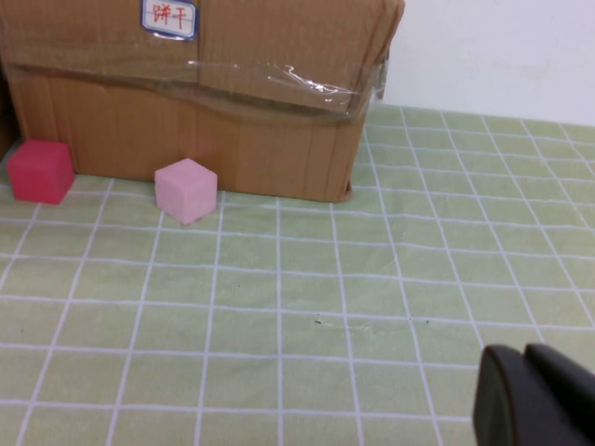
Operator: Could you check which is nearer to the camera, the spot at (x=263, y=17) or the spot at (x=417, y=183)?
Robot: The spot at (x=263, y=17).
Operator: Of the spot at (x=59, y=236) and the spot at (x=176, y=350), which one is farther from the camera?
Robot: The spot at (x=59, y=236).
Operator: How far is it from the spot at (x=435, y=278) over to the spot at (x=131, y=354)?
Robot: Around 253 mm.
